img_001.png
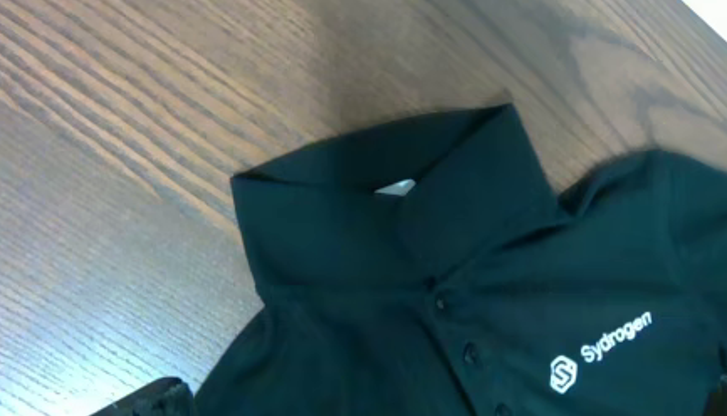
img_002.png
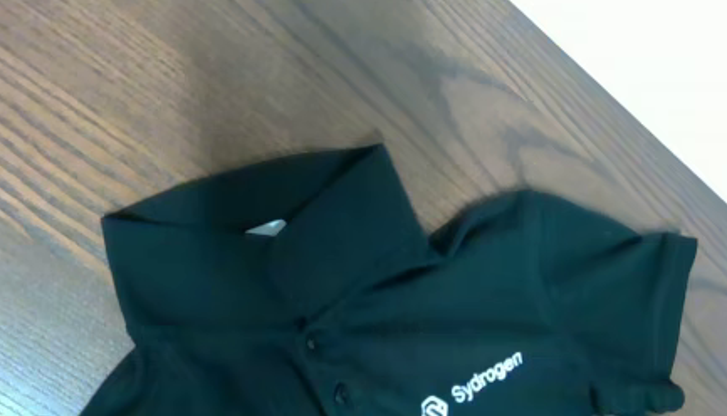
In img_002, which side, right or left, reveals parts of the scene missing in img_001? right
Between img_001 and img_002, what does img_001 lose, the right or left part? right
